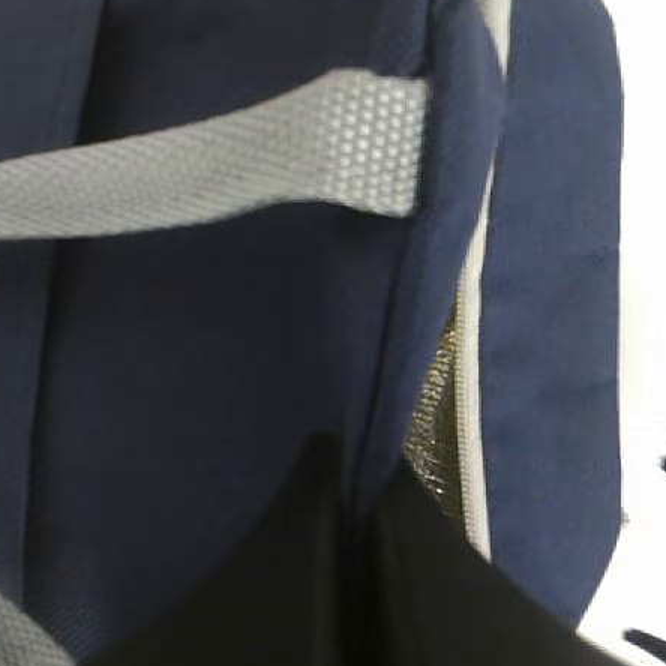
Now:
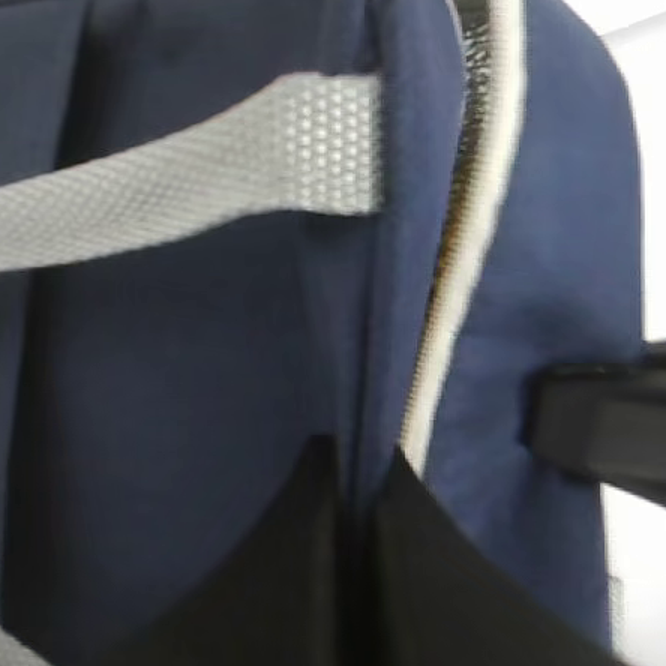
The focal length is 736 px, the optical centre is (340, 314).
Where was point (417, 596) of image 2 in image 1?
on the gripper
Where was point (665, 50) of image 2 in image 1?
out of view
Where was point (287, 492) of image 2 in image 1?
on the gripper
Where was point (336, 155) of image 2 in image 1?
moved
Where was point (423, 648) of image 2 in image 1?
on the gripper
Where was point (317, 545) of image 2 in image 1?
on the gripper
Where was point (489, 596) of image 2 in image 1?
on the gripper
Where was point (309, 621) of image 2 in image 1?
on the gripper
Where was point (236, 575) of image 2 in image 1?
on the gripper
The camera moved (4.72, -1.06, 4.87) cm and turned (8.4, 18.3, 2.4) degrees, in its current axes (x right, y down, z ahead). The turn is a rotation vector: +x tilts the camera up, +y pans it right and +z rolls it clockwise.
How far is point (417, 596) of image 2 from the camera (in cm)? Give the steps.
Same point in image 1: it moves with the camera, so can't triangulate
Estimated depth ≈ 7.3 cm
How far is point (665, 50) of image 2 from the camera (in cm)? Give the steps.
Same point in image 1: out of view, so can't triangulate
Estimated depth ≈ 61.6 cm
